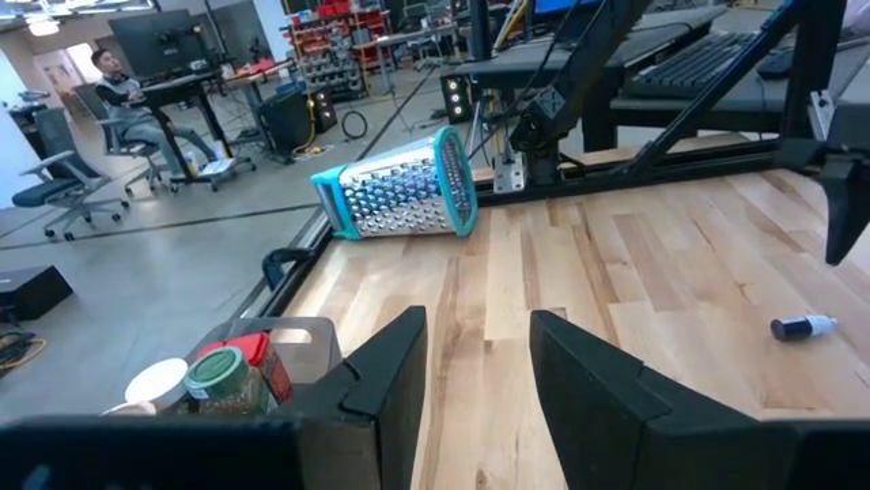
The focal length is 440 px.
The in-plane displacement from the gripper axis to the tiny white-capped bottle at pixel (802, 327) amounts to 0.302 meters to the right and 0.136 meters down.
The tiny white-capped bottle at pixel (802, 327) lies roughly 0.406 meters from the fingertips.
